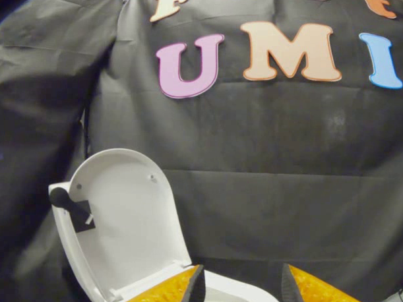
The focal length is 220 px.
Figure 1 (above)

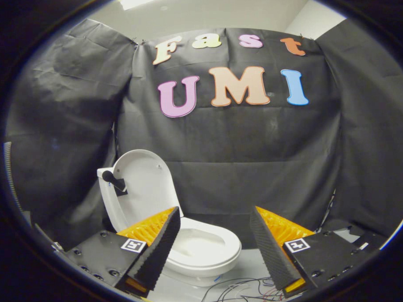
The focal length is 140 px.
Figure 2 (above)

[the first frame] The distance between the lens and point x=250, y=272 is 26.6 inches.
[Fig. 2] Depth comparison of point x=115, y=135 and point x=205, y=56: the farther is point x=115, y=135.
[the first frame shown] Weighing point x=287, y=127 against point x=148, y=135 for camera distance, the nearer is point x=287, y=127.
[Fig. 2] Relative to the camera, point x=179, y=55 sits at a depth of 31.7 inches.
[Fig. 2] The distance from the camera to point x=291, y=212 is 26.6 inches.
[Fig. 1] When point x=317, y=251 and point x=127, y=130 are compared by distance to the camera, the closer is point x=317, y=251.
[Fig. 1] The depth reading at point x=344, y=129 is 22.9 inches.
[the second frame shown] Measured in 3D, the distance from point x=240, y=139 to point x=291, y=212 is 23.9 inches.
